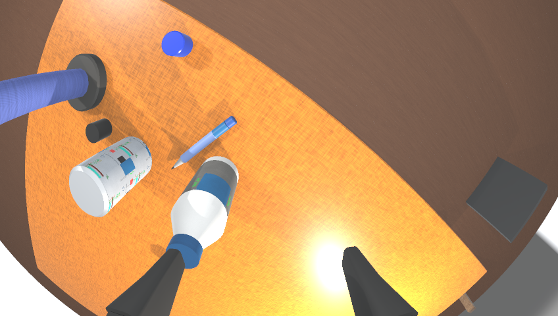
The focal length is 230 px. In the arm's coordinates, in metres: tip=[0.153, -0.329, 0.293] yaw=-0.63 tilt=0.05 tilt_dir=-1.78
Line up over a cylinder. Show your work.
Cylinder: at (176, 44)
Spot straight below the gripper: (267, 137)
Error right in the image ≈ -0.100 m
Error up in the image ≈ 0.127 m
Image right, in the arm's axes = (cos(yaw), sin(yaw)) = (cos(-0.63), sin(-0.63)) = (0.808, -0.589)
Image up, in the arm's axes = (-sin(yaw), cos(yaw)) = (0.589, 0.808)
Move = error right * image right + error up * image up = -0.100 * (0.808, -0.589) + 0.127 * (0.589, 0.808) = (-0.006, 0.162) m
Target = tip + move = (0.153, -0.329) + (-0.006, 0.162) = (0.147, -0.167) m
Length of the move = sqrt((-0.006)^2 + 0.162^2) = 0.162 m
Lined up already (within 0.02 m)? 0.162 >= 0.02, so no
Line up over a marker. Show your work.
Marker: at (206, 141)
Spot straight below the gripper: (267, 137)
Error right in the image ≈ -0.079 m
Error up in the image ≈ 0.002 m
Image right, in the arm's axes = (cos(yaw), sin(yaw)) = (cos(-0.63), sin(-0.63)) = (0.808, -0.589)
Image up, in the arm's axes = (-sin(yaw), cos(yaw)) = (0.589, 0.808)
Move = error right * image right + error up * image up = -0.079 * (0.808, -0.589) + 0.002 * (0.589, 0.808) = (-0.063, 0.048) m
Target = tip + move = (0.153, -0.329) + (-0.063, 0.048) = (0.090, -0.281) m
Length of the move = sqrt((-0.063)^2 + 0.048^2) = 0.079 m
Lined up already (within 0.02 m)? 0.079 >= 0.02, so no
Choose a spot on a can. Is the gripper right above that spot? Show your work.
Can: at (109, 175)
Spot straight below the gripper: (267, 137)
Error right in the image ≈ -0.175 m
Error up in the image ≈ -0.005 m
Image right, in the arm's axes = (cos(yaw), sin(yaw)) = (cos(-0.63), sin(-0.63)) = (0.808, -0.589)
Image up, in the arm's axes = (-sin(yaw), cos(yaw)) = (0.589, 0.808)
Move = error right * image right + error up * image up = -0.175 * (0.808, -0.589) + (-0.005) * (0.589, 0.808) = (-0.144, 0.099) m
Target = tip + move = (0.153, -0.329) + (-0.144, 0.099) = (0.009, -0.230) m
Length of the move = sqrt((-0.144)^2 + 0.099^2) = 0.175 m
Lined up (within 0.02 m)? 0.175 >= 0.02, so no
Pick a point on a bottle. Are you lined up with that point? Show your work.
Bottle: at (203, 209)
Spot straight below the gripper: (267, 137)
Error right in the image ≈ -0.058 m
Error up in the image ≈ -0.031 m
Image right, in the arm's axes = (cos(yaw), sin(yaw)) = (cos(-0.63), sin(-0.63)) = (0.808, -0.589)
Image up, in the arm's axes = (-sin(yaw), cos(yaw)) = (0.589, 0.808)
Move = error right * image right + error up * image up = -0.058 * (0.808, -0.589) + (-0.031) * (0.589, 0.808) = (-0.065, 0.009) m
Target = tip + move = (0.153, -0.329) + (-0.065, 0.009) = (0.088, -0.320) m
Length of the move = sqrt((-0.065)^2 + 0.009^2) = 0.066 m
Lined up (within 0.02 m)? 0.066 >= 0.02, so no
